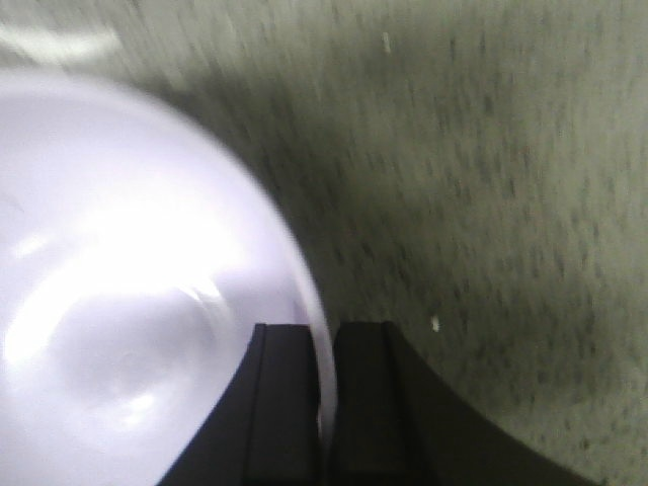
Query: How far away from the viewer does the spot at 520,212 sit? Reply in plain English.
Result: Along the camera's viewing axis, the spot at 520,212 is 16.0cm out.
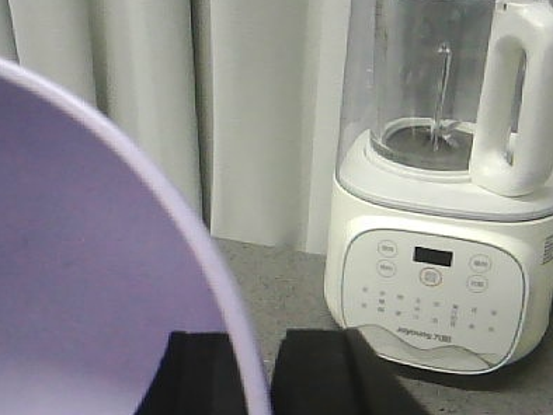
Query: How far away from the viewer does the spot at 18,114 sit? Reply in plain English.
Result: Along the camera's viewing axis, the spot at 18,114 is 12.8cm out.
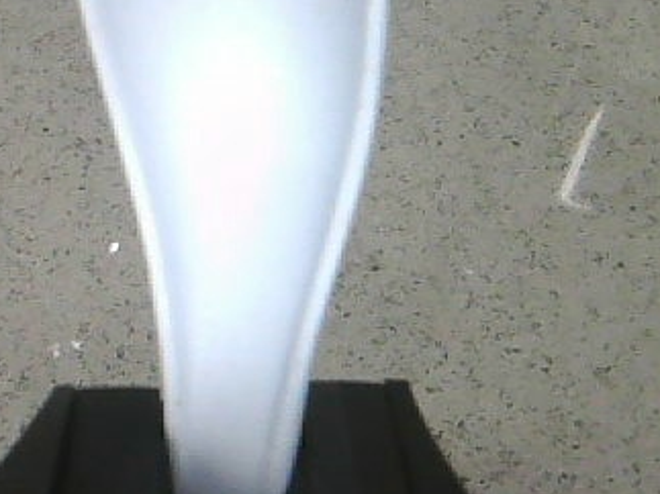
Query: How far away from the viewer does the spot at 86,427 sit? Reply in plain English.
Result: Along the camera's viewing axis, the spot at 86,427 is 10.4cm out.
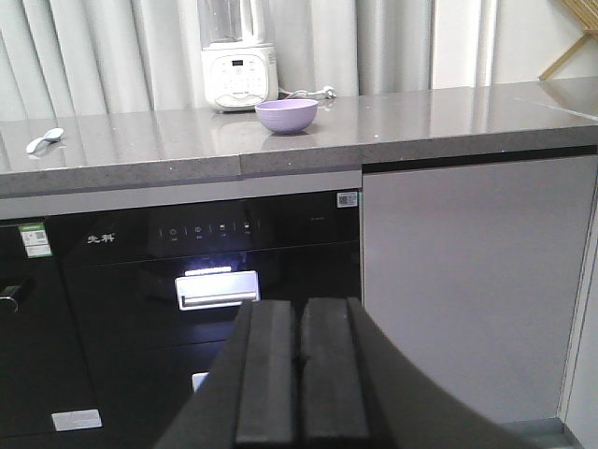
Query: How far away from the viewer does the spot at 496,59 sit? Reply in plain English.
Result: Along the camera's viewing axis, the spot at 496,59 is 144.6cm out.
